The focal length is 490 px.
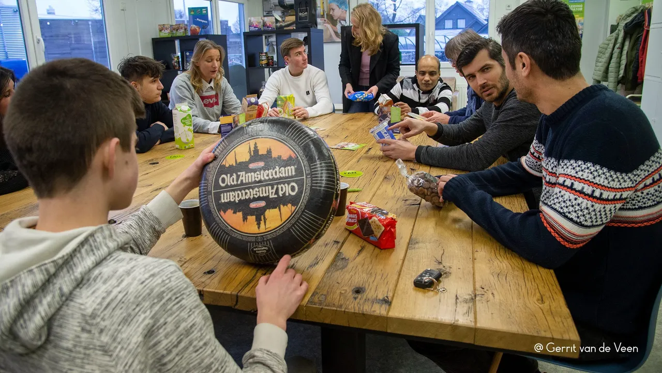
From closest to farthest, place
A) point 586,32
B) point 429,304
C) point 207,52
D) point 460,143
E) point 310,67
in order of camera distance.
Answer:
point 429,304
point 460,143
point 207,52
point 310,67
point 586,32

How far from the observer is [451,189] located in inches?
58.0

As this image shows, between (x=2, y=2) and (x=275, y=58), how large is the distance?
10.7 feet

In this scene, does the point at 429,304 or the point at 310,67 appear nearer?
the point at 429,304

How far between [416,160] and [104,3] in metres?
4.88

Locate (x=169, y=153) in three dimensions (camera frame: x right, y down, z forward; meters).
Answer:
(-0.90, -0.18, 2.75)

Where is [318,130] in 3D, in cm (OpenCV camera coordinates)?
(-8, -38, 337)

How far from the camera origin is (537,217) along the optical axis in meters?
1.24

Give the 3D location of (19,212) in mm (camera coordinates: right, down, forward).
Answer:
(-1121, 92, 1775)

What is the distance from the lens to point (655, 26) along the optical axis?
444 cm

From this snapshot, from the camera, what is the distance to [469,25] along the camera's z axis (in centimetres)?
712

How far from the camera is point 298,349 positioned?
2.29 metres

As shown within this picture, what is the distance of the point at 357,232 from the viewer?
1.43 m

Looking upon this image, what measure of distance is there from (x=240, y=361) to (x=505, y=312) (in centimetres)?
151

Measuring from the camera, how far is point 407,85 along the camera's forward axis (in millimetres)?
4402

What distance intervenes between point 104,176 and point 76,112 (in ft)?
0.38

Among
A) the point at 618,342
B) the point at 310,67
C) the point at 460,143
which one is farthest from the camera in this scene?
the point at 310,67

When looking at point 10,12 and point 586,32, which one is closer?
point 10,12

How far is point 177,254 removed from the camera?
1.35 m

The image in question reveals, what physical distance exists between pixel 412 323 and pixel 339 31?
7.05 meters

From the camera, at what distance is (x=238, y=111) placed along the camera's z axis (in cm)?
406

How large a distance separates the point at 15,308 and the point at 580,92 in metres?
1.31

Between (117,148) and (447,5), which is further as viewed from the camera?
(447,5)
